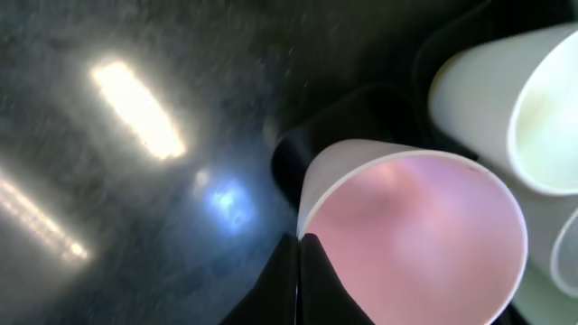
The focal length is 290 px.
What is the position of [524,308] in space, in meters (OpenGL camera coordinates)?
(0.172, -0.103, -0.207)

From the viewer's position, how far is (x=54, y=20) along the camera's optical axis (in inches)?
6.56

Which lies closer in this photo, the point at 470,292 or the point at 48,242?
the point at 470,292

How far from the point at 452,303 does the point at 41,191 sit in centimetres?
24.4

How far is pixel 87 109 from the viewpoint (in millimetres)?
182

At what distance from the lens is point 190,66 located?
18.2 centimetres

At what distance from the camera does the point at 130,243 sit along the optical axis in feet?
0.69

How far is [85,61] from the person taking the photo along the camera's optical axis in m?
0.17

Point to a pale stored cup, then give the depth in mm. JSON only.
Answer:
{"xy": [516, 107], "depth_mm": 121}

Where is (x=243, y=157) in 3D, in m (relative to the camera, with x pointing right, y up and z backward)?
(-0.027, 0.004, -0.203)

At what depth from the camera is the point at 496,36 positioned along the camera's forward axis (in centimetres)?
19.7

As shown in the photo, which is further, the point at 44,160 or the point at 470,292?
the point at 44,160

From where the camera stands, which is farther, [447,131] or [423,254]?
[447,131]

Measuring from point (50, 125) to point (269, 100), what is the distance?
0.455 ft

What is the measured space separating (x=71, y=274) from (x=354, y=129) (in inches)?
9.01

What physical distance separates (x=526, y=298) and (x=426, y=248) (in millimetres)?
136

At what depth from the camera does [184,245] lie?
21.6cm

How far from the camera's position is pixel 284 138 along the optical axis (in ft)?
0.66
